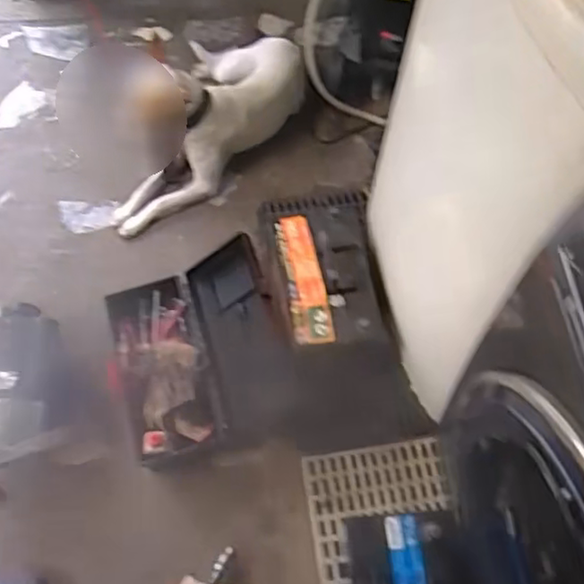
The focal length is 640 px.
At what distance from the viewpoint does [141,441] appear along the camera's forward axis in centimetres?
118.7

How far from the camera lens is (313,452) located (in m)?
1.230

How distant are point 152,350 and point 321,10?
119.8 cm

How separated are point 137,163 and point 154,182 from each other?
11.2 cm

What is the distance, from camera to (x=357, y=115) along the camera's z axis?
1.639 metres

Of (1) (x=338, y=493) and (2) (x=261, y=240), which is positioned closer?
(1) (x=338, y=493)

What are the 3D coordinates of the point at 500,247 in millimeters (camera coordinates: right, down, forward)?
(313, -67, 964)

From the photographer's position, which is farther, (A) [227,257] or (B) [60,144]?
(B) [60,144]

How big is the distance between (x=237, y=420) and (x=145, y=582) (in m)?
0.328

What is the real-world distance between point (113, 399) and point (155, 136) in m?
0.572

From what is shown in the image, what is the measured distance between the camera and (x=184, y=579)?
1120 millimetres

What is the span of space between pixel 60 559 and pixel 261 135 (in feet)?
3.412

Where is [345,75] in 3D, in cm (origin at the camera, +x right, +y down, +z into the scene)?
(13.4, -54.4, 161.7)

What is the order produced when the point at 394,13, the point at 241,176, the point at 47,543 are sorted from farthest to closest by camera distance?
1. the point at 241,176
2. the point at 394,13
3. the point at 47,543

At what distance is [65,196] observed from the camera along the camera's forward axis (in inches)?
61.19

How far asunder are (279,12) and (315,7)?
10.9 cm

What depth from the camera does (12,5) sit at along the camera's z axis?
6.301 feet

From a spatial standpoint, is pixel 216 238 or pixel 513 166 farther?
pixel 216 238

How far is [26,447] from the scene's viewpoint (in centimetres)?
119.9

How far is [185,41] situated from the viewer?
174.4cm

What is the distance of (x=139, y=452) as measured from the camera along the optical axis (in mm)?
1190

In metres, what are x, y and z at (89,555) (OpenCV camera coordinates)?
(-0.364, 0.474, 1.139)

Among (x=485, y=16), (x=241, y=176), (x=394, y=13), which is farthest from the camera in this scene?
(x=241, y=176)
